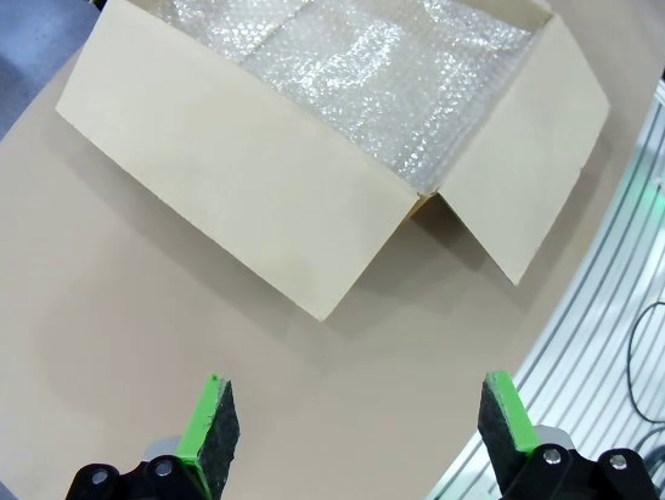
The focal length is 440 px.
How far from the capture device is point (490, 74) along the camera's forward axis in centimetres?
40.5

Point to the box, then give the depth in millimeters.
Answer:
(255, 173), 332 millimeters

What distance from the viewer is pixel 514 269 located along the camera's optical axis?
1.147 ft

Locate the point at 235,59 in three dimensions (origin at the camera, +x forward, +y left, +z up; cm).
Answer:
(41.4, 9.9, 19.5)

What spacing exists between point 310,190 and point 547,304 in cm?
27.0

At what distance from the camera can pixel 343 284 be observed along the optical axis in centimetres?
33.7

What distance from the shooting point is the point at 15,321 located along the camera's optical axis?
367 mm

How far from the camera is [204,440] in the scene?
0.102 meters

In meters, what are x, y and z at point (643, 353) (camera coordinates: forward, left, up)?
(0.559, -0.489, -0.159)

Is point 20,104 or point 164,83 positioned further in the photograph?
point 20,104

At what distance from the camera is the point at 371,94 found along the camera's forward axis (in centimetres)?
41.6

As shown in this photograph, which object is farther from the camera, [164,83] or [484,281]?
[484,281]

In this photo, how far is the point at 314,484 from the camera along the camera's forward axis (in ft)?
1.201

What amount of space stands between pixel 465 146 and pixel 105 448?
418 millimetres

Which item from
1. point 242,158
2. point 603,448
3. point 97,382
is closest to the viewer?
point 242,158

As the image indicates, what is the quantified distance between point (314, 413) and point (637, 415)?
53.3cm

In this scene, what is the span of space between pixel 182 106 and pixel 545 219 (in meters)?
0.324

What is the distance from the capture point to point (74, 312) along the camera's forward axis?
0.376 meters
